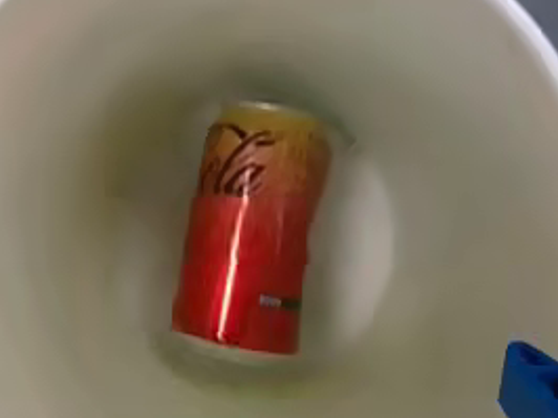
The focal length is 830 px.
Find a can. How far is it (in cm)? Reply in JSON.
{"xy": [252, 230], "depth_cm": 38.1}
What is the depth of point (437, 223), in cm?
37.5
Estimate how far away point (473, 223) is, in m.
0.327
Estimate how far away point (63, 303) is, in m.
0.366
